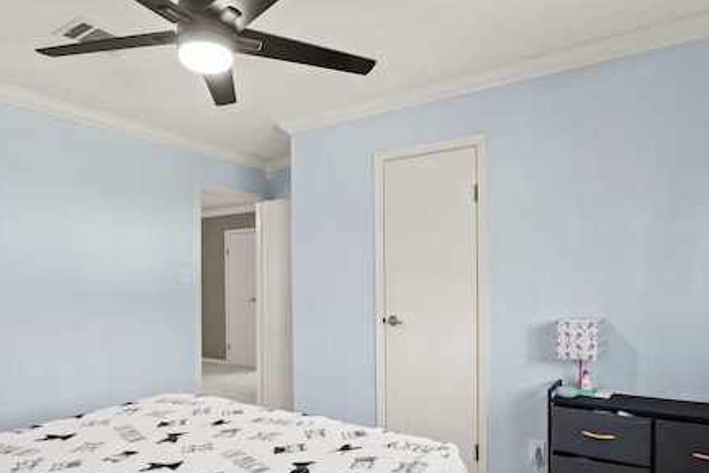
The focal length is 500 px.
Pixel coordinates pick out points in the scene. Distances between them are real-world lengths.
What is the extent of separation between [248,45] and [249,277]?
558cm

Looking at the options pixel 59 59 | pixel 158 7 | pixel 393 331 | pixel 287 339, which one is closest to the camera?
pixel 158 7

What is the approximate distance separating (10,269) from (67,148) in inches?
36.3

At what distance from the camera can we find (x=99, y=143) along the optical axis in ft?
12.0

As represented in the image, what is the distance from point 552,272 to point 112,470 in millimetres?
2308

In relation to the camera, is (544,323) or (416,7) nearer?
(416,7)

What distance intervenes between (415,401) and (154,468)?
6.39 ft

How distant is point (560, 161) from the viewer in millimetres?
2821

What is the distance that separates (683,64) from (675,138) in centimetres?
36

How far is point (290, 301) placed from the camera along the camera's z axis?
4.36 metres

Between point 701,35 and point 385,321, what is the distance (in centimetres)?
228

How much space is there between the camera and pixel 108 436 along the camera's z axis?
6.38ft

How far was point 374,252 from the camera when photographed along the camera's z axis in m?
3.43

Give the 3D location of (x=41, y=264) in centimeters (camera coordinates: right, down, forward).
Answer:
(-206, 19, 322)

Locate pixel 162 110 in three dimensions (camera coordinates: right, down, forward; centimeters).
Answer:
(-139, -91, 360)

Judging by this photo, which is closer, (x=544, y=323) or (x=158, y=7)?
(x=158, y=7)

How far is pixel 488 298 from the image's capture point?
9.77 ft

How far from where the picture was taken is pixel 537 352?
2.80 m

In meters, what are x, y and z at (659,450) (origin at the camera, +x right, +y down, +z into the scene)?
(1.32, 0.94, 2.20)

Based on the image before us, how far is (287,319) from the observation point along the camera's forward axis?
172 inches

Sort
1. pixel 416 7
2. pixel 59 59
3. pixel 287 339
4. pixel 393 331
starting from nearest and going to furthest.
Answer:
1. pixel 416 7
2. pixel 59 59
3. pixel 393 331
4. pixel 287 339

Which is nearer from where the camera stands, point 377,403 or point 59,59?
point 59,59

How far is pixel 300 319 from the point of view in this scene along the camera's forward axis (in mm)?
3774
